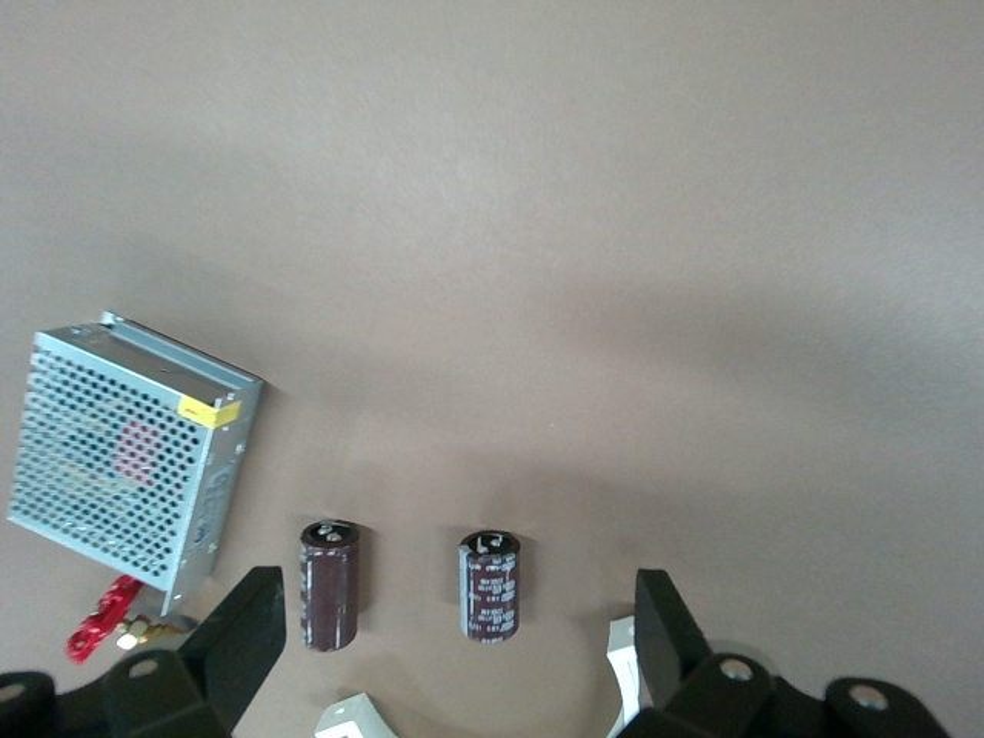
Operator: need width of the capacitor at pixel (x=492, y=588)
[cm] Digits only.
Robot: 2.9
Operator: Need to know how long the capacitor at pixel (x=492, y=588) is before moving on. [cm] Digits only.
Robot: 5.4
Operator: For this image, determine the depth of the perforated metal box at pixel (x=125, y=452). [cm] Digits only.
Robot: 29.2
